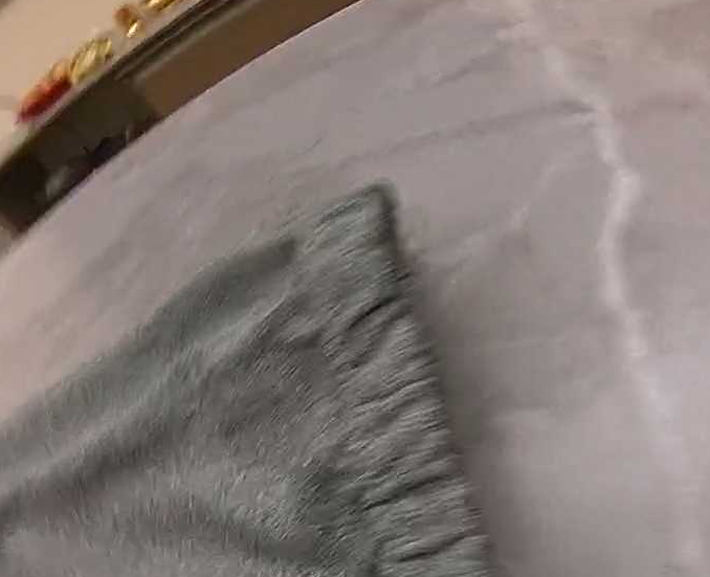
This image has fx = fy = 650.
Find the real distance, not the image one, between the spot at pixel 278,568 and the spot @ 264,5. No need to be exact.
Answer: 1.59 meters.
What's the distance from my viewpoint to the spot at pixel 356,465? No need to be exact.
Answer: 0.14 meters.
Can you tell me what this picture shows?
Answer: A blurry view of a grey-green fabric item with a gathered edge lying on a pale grey surface with a whitish streak, with some red and gold items in the background at the upper left.
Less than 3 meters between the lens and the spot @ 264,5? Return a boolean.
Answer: True
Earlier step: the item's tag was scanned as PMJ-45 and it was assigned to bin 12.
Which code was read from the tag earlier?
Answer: PMJ-45
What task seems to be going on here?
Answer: Someone or a robot seems to be handling or folding a piece of fabric laid out on a flat surface.
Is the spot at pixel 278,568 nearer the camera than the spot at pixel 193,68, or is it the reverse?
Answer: The spot at pixel 278,568.
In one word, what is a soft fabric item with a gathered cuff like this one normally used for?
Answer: Wearing
